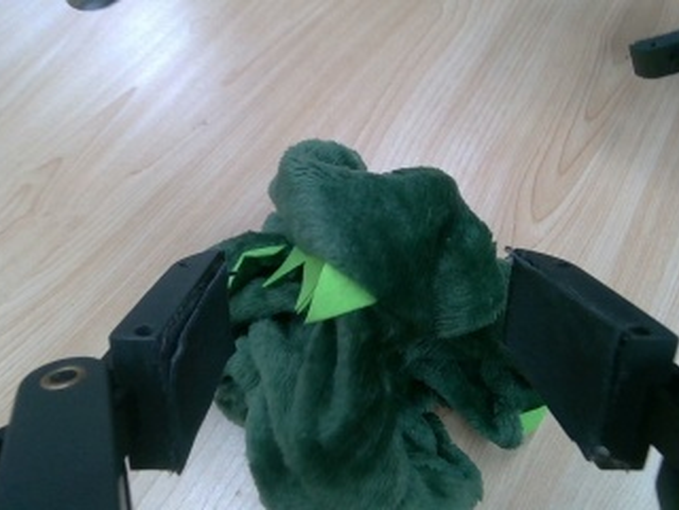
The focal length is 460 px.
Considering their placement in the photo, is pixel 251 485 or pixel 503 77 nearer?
pixel 251 485

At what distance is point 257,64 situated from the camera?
12.75 inches

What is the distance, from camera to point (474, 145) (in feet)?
0.963

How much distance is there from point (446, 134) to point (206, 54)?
18.1cm

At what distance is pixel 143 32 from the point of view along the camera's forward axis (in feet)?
1.111

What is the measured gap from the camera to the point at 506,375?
198 millimetres

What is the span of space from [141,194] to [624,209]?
0.288 meters

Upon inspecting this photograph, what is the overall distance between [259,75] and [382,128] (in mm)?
96

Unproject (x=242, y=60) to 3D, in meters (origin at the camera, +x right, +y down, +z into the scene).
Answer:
(-0.069, -0.139, 0.325)

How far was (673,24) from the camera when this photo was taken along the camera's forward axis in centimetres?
33.9

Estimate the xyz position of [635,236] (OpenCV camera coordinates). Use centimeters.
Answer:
(16.7, -1.0, 26.6)

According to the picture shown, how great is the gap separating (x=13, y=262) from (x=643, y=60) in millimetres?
370

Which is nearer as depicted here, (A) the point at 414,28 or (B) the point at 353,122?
(B) the point at 353,122

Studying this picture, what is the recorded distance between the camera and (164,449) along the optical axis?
0.236 ft

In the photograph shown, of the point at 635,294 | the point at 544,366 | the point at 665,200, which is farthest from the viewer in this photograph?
the point at 665,200

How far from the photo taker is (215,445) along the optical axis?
217mm

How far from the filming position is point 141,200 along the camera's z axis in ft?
0.904

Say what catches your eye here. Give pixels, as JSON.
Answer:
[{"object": "plush toy", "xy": [380, 213]}]
